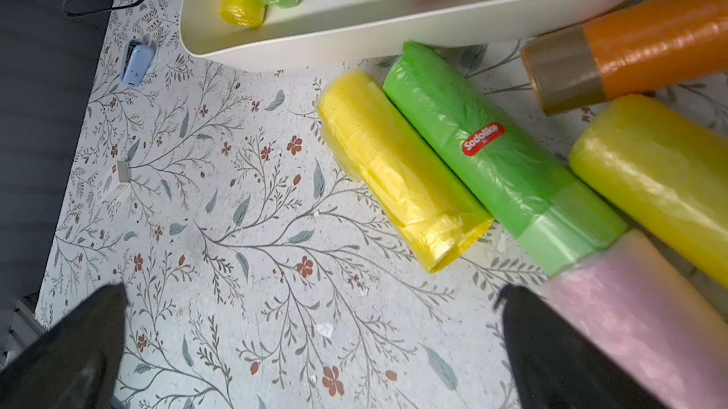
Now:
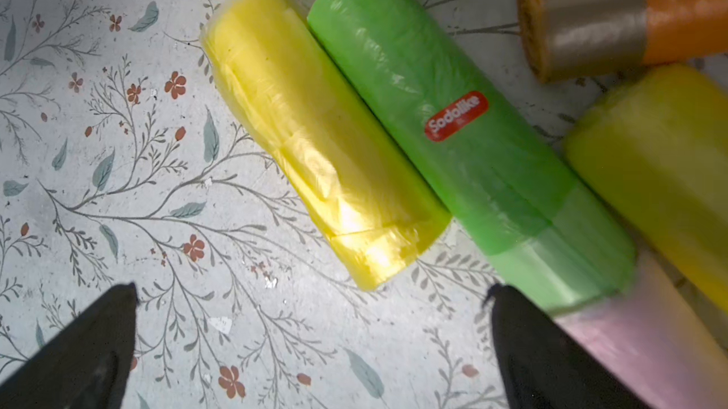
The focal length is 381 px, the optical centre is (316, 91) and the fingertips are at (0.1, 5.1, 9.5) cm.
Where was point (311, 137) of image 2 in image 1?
[387, 159]
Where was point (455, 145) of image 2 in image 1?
[482, 157]
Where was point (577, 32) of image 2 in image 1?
[554, 79]
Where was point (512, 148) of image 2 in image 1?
[522, 156]
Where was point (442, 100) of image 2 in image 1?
[472, 128]
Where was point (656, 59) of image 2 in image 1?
[614, 92]
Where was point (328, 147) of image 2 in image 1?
[398, 165]
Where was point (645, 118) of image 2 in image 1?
[606, 128]
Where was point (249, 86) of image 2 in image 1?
[346, 130]
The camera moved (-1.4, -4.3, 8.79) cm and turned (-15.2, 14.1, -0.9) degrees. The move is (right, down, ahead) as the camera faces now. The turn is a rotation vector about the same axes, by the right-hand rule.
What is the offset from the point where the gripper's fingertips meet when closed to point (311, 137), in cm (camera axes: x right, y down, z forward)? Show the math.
In image 1: (387, 159)
Lens distortion: small
Without the rotation = (387, 159) rotated by (15.2, -14.1, 0.9) degrees = (291, 57)
Parallax in y = 57 - 137 = -80 px
Pixels from centre = 57 - 91 = -34 px
Depth = (focal length * move down - pixels from centre * move ahead) / parallax = (381 * (-4.3) - (-34) * 8.79) / (-80) = (-1638.3 - (-298.86)) / (-80) = -1339.44 / (-80) = 16.7 cm
Right of the camera = (x - centre x) * depth / focal length = (311 - 316) * 16.7 / 381 = -0.2 cm
Down from the camera = (y - centre y) * depth / focal length = (137 - 91) * 16.7 / 381 = 2.0 cm
Offset = (right, down, depth) - fingertips = (-0.2, 2.0, 16.7) - (0.1, 5.1, 9.5) = (-0.3, -3.1, 7.2) cm
Between the fingers? no
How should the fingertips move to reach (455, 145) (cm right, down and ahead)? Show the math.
In image 1: (482, 157)
Lens distortion: small
Without the rotation = (482, 157) rotated by (15.2, -14.1, 0.9) degrees = (378, 55)
Parallax in y = 55 - 145 = -90 px
Pixels from centre = 55 - 91 = -36 px
Depth = (focal length * move down - pixels from centre * move ahead) / parallax = (381 * (-4.3) - (-36) * 8.79) / (-90) = (-1638.3 - (-316.44)) / (-90) = -1321.86 / (-90) = 14.7 cm
Right of the camera = (x - centre x) * depth / focal length = (455 - 316) * 14.7 / 381 = 5.4 cm
Down from the camera = (y - centre y) * depth / focal length = (145 - 91) * 14.7 / 381 = 2.1 cm
Offset = (right, down, depth) - fingertips = (5.4, 2.1, 14.7) - (0.1, 5.1, 9.5) = (5.3, -3.0, 5.2) cm
Between the fingers? no
